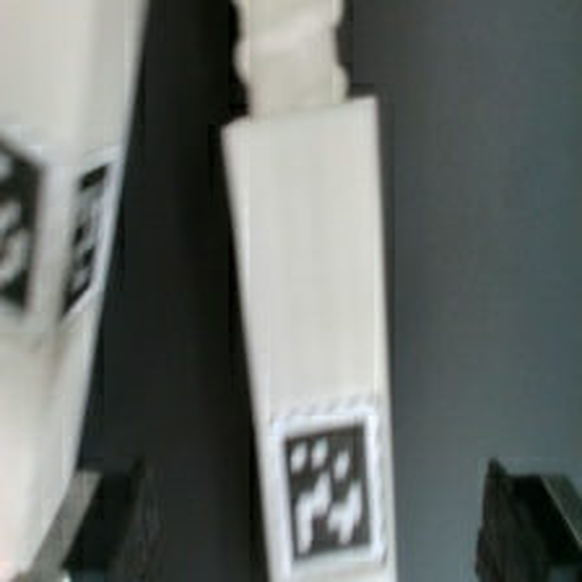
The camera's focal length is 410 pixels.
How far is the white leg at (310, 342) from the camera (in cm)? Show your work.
Physical span ≈ 3.3 cm
Edge pixels: (247, 345), (384, 340)
Span in pixels = √((384 − 247)² + (345 − 340)²) = 137 px
Depth = focal length × physical span ÷ span in pixels = 410 × 3.3 ÷ 137 = 9.9 cm
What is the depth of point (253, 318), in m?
0.097
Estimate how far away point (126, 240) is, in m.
0.125
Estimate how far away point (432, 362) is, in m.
0.138
